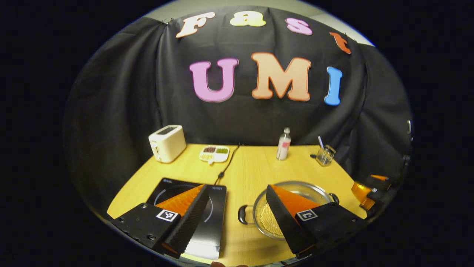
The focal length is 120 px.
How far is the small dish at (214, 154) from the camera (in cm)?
69.4
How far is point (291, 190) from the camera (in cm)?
35.3
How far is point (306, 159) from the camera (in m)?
0.62
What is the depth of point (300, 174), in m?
0.49
